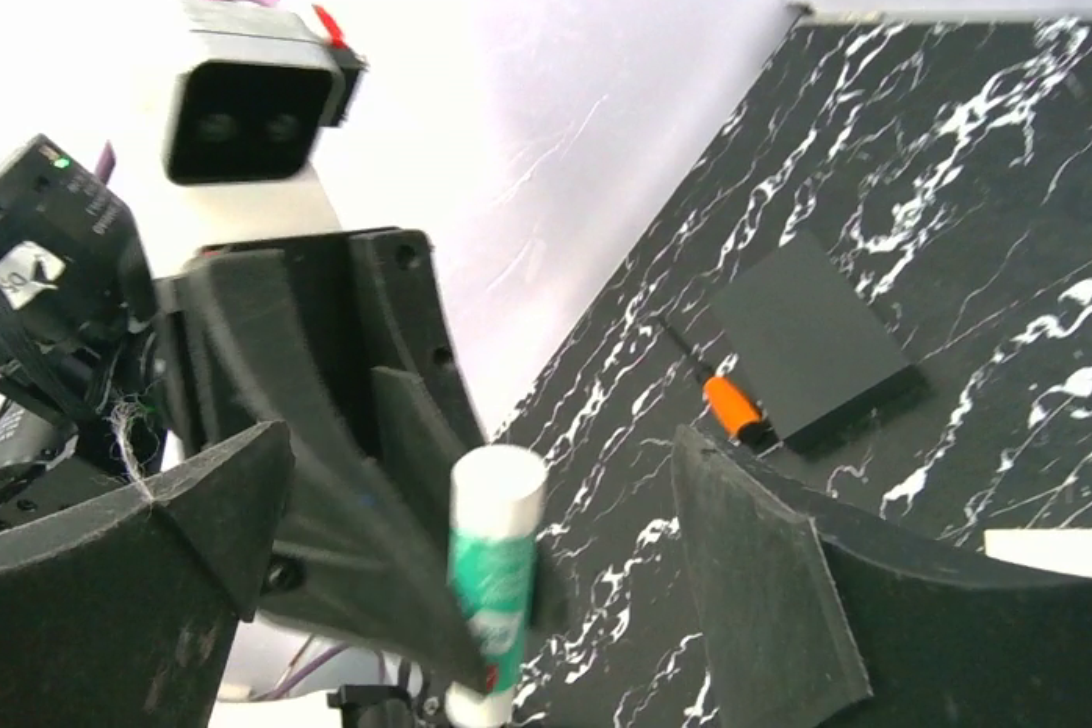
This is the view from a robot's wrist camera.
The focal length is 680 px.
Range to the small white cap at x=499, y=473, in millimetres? 148mm
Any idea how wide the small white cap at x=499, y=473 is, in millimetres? 20mm
